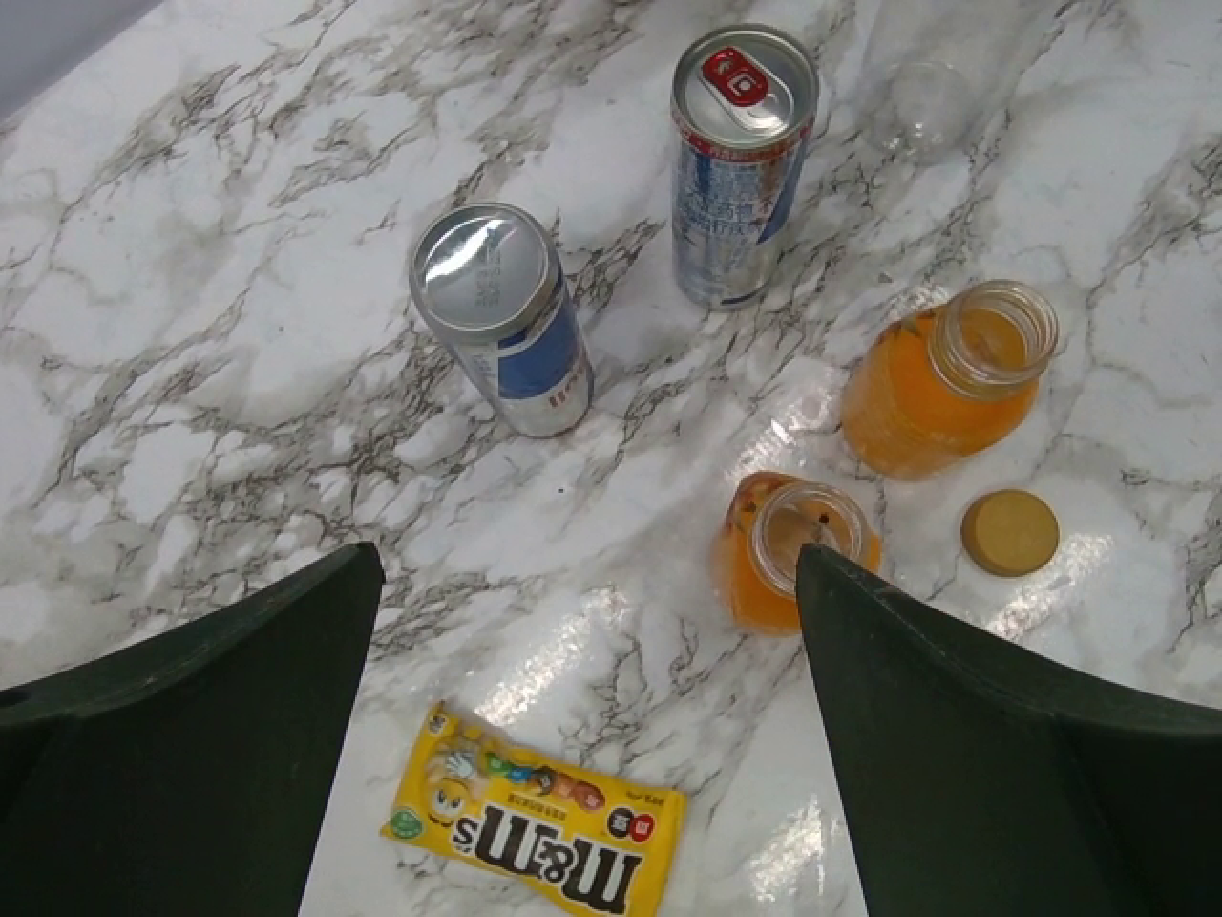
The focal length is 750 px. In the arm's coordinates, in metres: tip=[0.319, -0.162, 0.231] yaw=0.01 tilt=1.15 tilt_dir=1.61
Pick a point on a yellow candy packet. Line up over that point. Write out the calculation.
Yellow candy packet: at (583, 835)
Spot straight below the gripper: (639, 626)
Gap right in the picture ≈ -0.024 m
Gap up in the picture ≈ -0.089 m
Picture right, in the arm's axes = (cos(yaw), sin(yaw)) = (cos(0.01), sin(0.01)) = (1.000, 0.010)
Picture up, in the arm's axes = (-sin(yaw), cos(yaw)) = (-0.010, 1.000)
Move = gap right * picture right + gap up * picture up = -0.024 * (1.000, 0.010) + (-0.089) * (-0.010, 1.000) = (-0.023, -0.089) m
New position = tip + move = (0.319, -0.162) + (-0.023, -0.089) = (0.296, -0.251) m
Length of the move = sqrt((-0.023)^2 + (-0.089)^2) = 0.092 m
Lined up to begin with (within 0.02 m)? 0.092 >= 0.02, so no
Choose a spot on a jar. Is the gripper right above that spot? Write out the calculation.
Jar: at (944, 386)
Spot straight below the gripper: (639, 626)
Gap right in the picture ≈ 0.117 m
Gap up in the picture ≈ 0.078 m
Picture right, in the arm's axes = (cos(yaw), sin(yaw)) = (cos(0.01), sin(0.01)) = (1.000, 0.010)
Picture up, in the arm's axes = (-sin(yaw), cos(yaw)) = (-0.010, 1.000)
Move = gap right * picture right + gap up * picture up = 0.117 * (1.000, 0.010) + 0.078 * (-0.010, 1.000) = (0.116, 0.079) m
New position = tip + move = (0.319, -0.162) + (0.116, 0.079) = (0.435, -0.083) m
Length of the move = sqrt(0.116^2 + 0.079^2) = 0.140 m
Lined up (within 0.02 m)? 0.140 >= 0.02, so no
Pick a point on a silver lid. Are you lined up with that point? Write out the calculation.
Silver lid: at (745, 90)
Spot straight below the gripper: (639, 626)
Gap right in the picture ≈ 0.048 m
Gap up in the picture ≈ 0.175 m
Picture right, in the arm's axes = (cos(yaw), sin(yaw)) = (cos(0.01), sin(0.01)) = (1.000, 0.010)
Picture up, in the arm's axes = (-sin(yaw), cos(yaw)) = (-0.010, 1.000)
Move = gap right * picture right + gap up * picture up = 0.048 * (1.000, 0.010) + 0.175 * (-0.010, 1.000) = (0.046, 0.175) m
New position = tip + move = (0.319, -0.162) + (0.046, 0.175) = (0.365, 0.013) m
Length of the move = sqrt(0.046^2 + 0.175^2) = 0.181 m
Lined up (within 0.02 m)? 0.181 >= 0.02, so no
